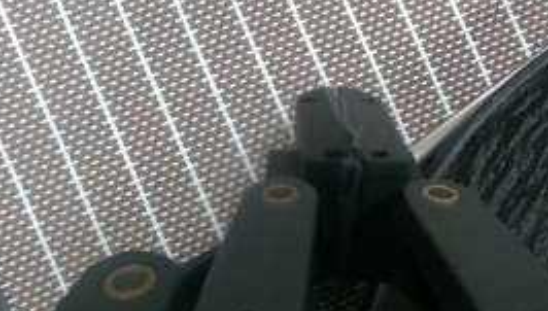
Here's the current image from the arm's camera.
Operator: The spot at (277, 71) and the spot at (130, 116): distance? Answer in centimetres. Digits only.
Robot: 3.6
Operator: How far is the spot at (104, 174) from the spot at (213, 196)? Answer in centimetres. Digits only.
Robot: 2.6
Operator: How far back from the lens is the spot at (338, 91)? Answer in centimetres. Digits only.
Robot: 10.9
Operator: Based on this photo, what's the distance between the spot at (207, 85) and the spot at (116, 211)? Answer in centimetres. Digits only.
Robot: 3.6
